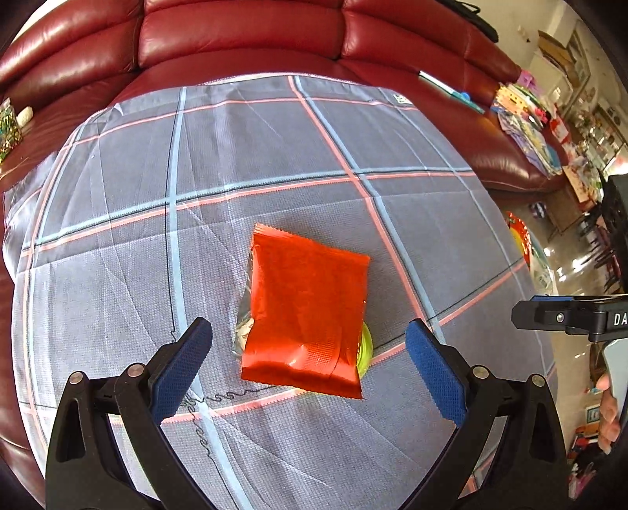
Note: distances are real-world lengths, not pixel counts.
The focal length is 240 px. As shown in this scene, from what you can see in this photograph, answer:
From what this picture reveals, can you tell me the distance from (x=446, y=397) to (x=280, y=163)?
211 millimetres

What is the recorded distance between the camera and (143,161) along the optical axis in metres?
0.18

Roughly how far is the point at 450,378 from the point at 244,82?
390 millimetres

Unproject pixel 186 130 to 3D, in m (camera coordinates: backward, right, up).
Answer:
(-0.215, -0.131, 0.136)

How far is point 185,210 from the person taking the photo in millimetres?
169

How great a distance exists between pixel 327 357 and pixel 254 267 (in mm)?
65

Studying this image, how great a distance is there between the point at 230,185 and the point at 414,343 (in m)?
0.17

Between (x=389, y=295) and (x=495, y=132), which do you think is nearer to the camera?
(x=389, y=295)

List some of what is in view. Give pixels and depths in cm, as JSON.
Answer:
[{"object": "checked grey cloth", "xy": [236, 165], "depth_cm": 19.9}, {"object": "orange-red foil wrapper", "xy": [306, 310], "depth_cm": 12.3}, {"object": "yellow-green round lid", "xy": [366, 349], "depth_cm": 13.6}]

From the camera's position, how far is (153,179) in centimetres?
17.8

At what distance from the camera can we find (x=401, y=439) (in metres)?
0.12

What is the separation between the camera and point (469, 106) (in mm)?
677

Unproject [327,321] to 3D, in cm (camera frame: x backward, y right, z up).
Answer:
(-12.2, 1.1, -3.4)

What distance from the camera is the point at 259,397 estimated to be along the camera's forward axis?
0.12 m

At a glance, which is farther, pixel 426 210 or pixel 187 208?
pixel 426 210

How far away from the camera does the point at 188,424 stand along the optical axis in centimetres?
10.3

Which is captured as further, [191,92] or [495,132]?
[495,132]

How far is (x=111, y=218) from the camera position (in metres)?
0.15
